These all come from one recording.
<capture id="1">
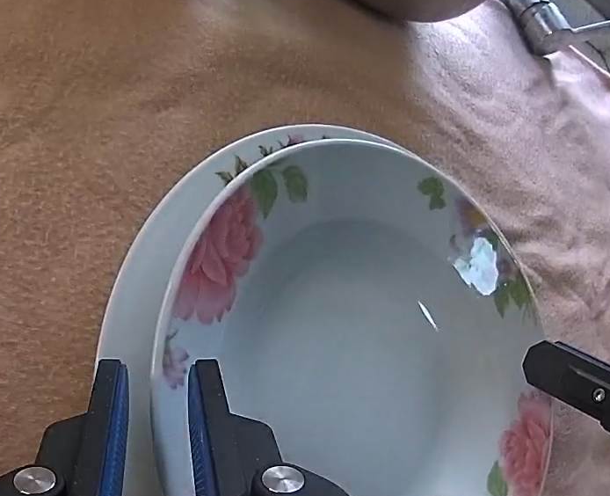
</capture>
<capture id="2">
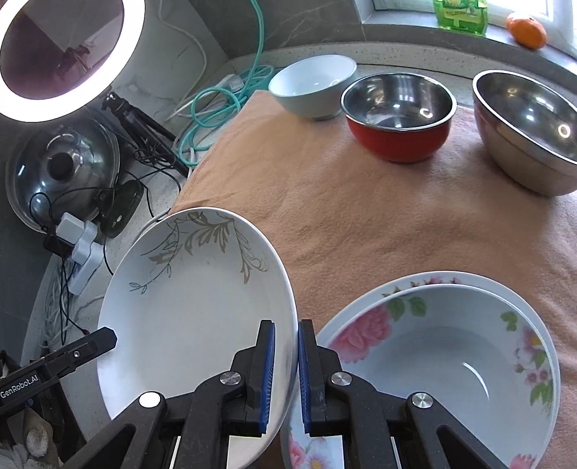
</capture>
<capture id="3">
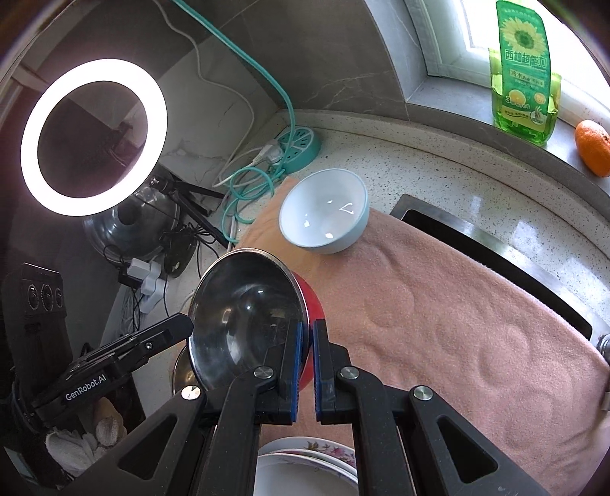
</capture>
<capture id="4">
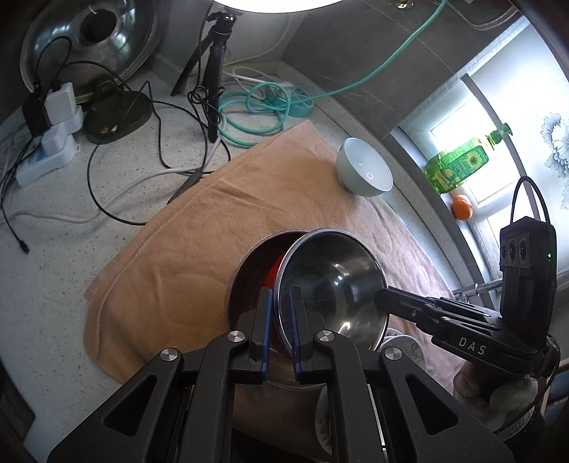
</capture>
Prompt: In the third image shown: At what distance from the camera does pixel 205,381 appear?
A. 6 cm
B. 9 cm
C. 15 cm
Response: C

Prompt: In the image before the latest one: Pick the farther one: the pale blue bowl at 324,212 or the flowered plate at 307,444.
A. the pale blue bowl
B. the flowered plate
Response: A

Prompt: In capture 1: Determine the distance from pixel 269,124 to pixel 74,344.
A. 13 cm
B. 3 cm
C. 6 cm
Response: A

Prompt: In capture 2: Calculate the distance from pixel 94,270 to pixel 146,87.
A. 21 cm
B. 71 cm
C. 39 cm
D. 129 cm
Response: C

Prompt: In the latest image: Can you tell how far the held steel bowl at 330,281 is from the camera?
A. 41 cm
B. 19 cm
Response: B

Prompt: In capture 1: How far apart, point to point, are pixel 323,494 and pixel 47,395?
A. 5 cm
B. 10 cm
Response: B

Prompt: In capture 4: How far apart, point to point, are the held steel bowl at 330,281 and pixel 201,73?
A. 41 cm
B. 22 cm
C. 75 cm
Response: A

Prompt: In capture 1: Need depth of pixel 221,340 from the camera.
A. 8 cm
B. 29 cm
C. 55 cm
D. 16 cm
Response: D

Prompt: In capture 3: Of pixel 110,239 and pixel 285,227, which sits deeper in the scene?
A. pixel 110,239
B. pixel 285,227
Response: A

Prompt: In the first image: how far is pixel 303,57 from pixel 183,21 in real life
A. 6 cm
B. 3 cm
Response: A

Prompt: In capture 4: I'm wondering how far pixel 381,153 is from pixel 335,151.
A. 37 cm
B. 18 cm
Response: B

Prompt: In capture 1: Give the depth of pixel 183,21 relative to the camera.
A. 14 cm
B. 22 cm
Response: B

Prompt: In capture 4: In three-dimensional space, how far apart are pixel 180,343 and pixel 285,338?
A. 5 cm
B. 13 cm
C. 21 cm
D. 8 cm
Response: B

